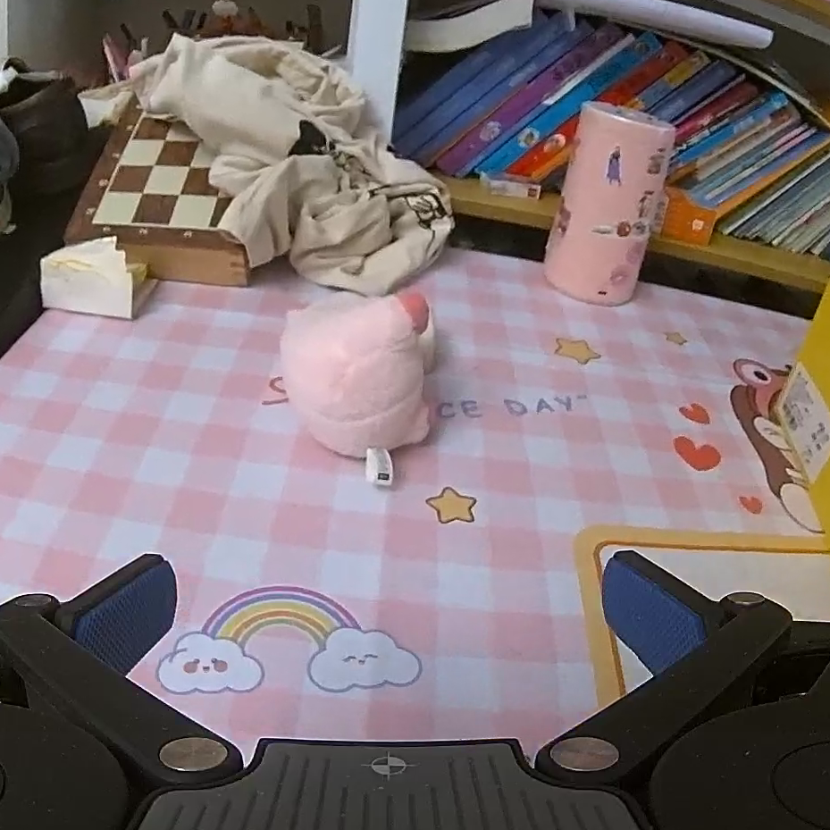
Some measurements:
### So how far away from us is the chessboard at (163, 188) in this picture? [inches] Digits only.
19.0

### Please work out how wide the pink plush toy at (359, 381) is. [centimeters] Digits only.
7.4

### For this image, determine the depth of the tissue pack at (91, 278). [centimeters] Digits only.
43.3

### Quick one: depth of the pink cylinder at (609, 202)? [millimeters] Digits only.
507

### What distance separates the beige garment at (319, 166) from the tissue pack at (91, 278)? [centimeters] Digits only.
19.0

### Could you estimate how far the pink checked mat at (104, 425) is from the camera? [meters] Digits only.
0.355

